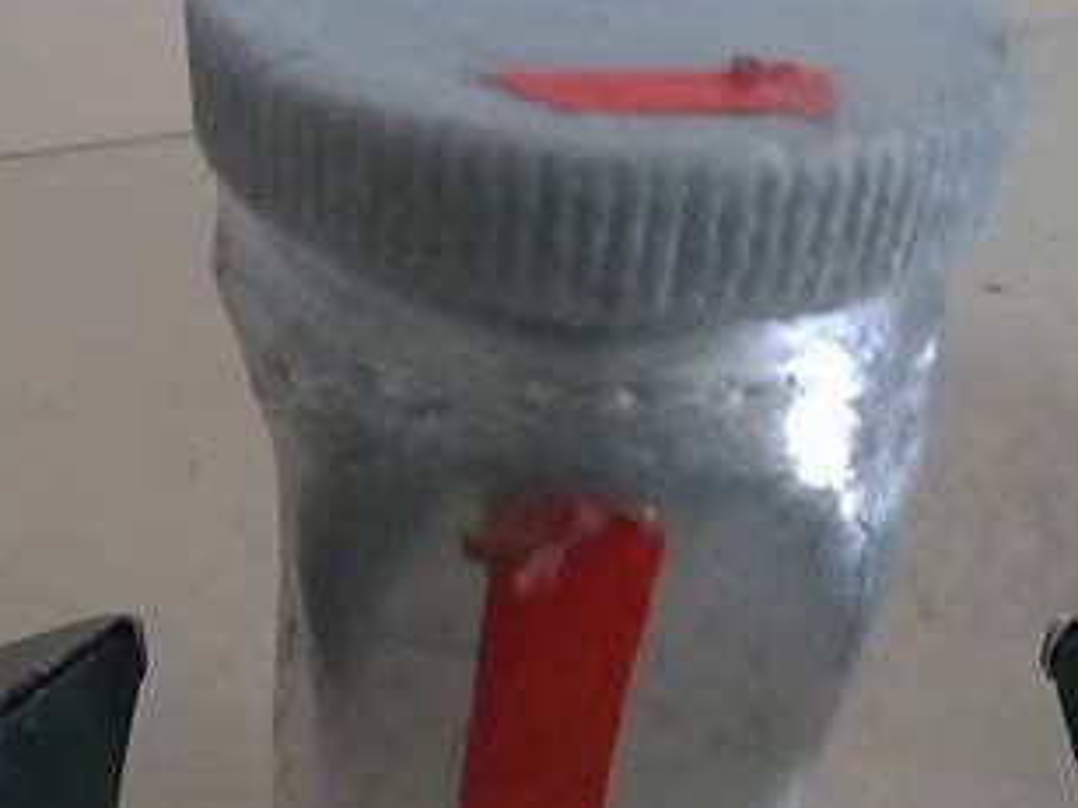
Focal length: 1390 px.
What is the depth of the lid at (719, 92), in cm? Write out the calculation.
Actual size: about 4.4 cm
Edges: (194, 92), (1013, 92)
Size in the image = 1013 - 194 = 819 px
Depth = focal length * actual size / size in the image = 1390 * 4.4 / 819 = 7.5 cm
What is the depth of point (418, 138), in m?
0.066
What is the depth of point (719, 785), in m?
0.097
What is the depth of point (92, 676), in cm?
9.7
